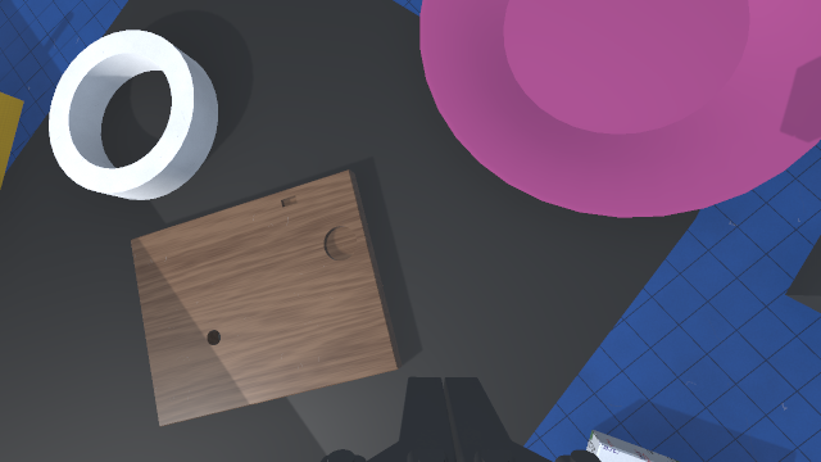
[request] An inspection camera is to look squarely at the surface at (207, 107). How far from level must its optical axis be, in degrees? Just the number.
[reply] 0
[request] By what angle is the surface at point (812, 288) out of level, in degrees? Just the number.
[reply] 90
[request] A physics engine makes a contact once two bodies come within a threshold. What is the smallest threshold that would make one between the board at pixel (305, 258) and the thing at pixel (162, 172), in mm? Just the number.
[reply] 26
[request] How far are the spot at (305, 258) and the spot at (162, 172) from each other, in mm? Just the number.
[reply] 105
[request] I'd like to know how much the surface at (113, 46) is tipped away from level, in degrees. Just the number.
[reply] 0
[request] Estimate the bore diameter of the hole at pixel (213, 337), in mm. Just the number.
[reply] 9
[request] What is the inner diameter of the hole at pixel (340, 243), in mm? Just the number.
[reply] 20
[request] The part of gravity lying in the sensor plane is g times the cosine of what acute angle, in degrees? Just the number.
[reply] 77
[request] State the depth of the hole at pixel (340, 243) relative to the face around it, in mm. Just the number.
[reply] 4
